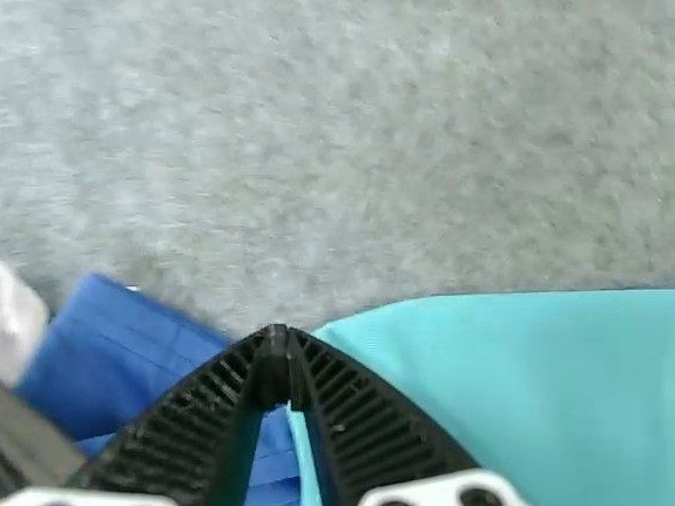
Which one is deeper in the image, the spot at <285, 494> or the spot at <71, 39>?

spot at <71, 39>

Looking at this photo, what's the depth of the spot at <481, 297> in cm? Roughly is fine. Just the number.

22

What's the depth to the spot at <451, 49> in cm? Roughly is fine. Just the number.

23

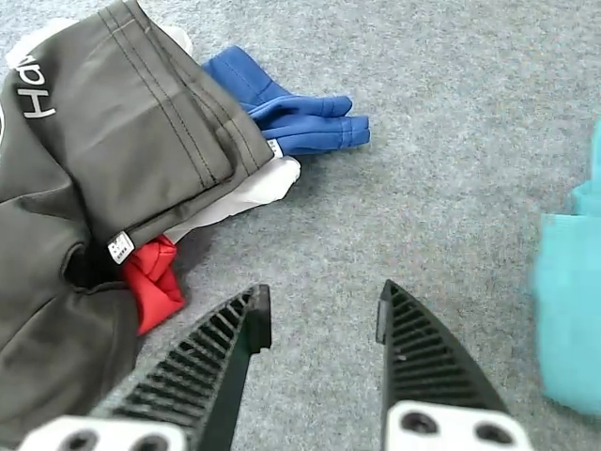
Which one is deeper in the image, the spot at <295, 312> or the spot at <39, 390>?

spot at <295, 312>

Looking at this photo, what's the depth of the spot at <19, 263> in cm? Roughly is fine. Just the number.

20

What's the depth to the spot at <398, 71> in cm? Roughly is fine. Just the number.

32

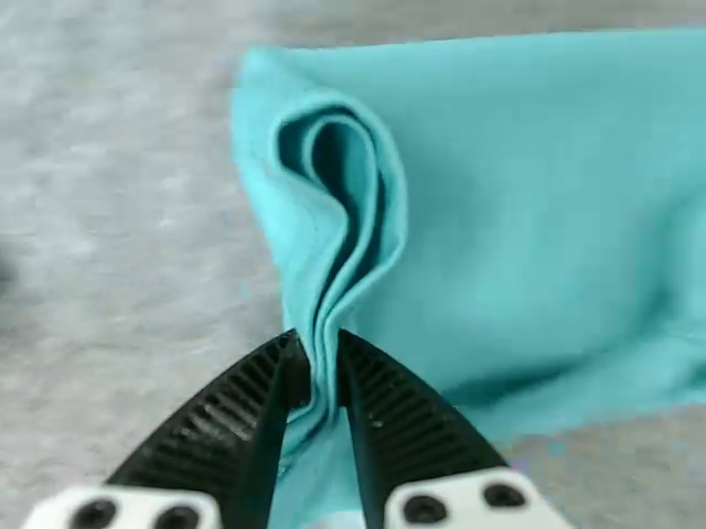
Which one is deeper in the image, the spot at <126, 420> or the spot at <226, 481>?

spot at <126, 420>

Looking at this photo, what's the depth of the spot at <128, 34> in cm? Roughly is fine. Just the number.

15

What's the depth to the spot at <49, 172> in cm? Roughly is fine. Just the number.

16

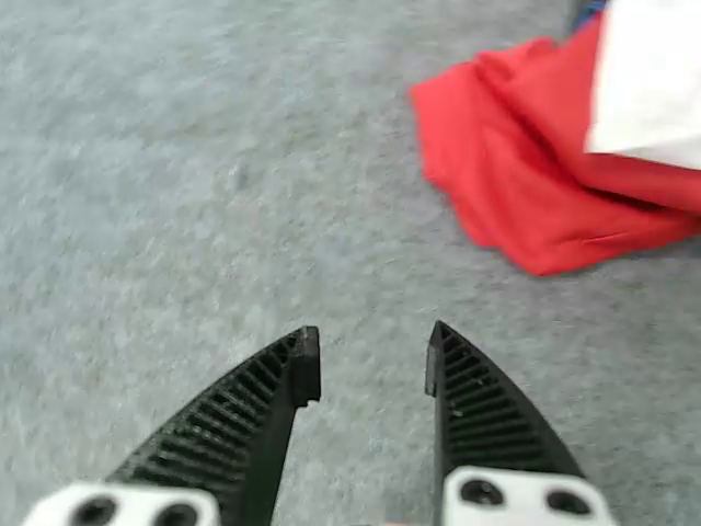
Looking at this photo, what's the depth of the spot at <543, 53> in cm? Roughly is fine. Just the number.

25

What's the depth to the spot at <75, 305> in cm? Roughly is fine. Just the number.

29

